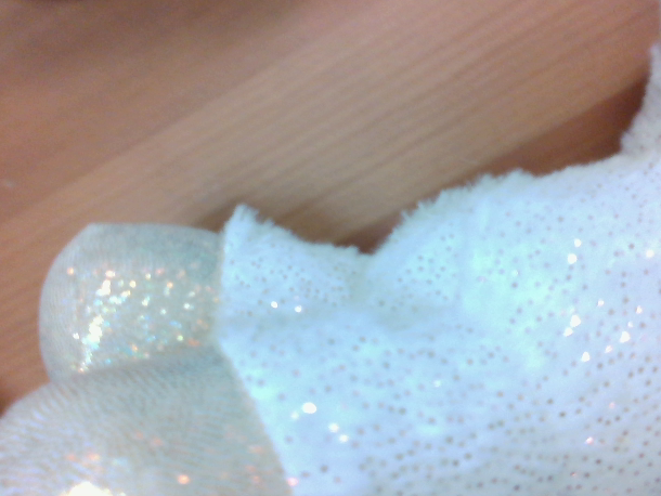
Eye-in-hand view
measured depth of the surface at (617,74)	18.7 centimetres
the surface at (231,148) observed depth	20.4 centimetres
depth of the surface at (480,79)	19.2 centimetres
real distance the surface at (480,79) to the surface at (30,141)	14.2 centimetres
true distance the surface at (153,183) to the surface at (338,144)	6.0 centimetres
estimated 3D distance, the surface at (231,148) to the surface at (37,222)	6.8 centimetres
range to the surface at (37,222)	21.5 centimetres
